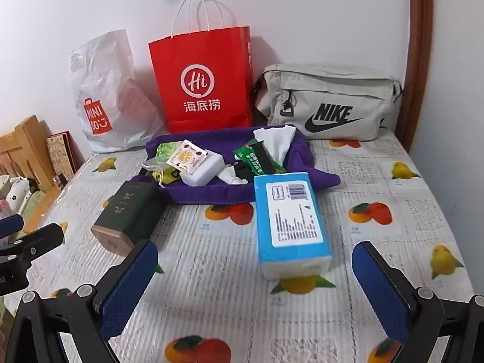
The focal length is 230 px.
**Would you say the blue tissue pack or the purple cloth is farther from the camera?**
the purple cloth

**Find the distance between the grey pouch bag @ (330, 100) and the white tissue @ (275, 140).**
17.0 centimeters

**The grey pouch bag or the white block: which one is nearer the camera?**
the white block

